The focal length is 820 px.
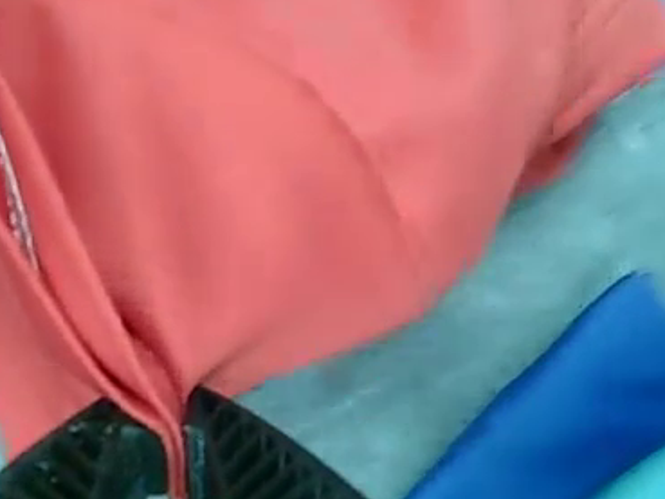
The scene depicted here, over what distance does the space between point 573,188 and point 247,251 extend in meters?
0.132

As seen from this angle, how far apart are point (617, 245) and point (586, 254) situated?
0.033ft

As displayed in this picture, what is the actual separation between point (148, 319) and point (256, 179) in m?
0.034

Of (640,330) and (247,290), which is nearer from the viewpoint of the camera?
(247,290)

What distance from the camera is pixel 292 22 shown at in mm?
175

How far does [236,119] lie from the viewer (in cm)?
15.7

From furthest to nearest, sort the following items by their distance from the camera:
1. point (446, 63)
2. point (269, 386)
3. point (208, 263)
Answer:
point (269, 386), point (446, 63), point (208, 263)

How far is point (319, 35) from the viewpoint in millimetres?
175

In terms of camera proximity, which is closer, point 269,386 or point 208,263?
point 208,263

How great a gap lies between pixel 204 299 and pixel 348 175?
1.51 inches

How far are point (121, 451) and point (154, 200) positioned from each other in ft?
0.170

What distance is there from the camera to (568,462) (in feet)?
0.813

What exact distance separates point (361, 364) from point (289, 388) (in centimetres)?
2.2

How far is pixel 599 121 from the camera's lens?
0.252 m

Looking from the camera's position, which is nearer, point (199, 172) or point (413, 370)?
point (199, 172)

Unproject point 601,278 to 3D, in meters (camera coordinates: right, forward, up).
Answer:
(0.080, 0.259, -0.009)

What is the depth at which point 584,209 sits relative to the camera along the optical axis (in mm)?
255

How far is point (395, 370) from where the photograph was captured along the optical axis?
0.244 m

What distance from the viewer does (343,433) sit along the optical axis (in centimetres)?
24.2

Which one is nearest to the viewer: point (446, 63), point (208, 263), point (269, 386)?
point (208, 263)

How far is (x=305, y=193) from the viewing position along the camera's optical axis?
16.0cm

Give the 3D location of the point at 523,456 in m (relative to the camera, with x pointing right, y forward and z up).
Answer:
(0.055, 0.245, -0.061)

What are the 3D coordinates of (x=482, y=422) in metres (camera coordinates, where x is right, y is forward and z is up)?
(0.044, 0.248, -0.051)
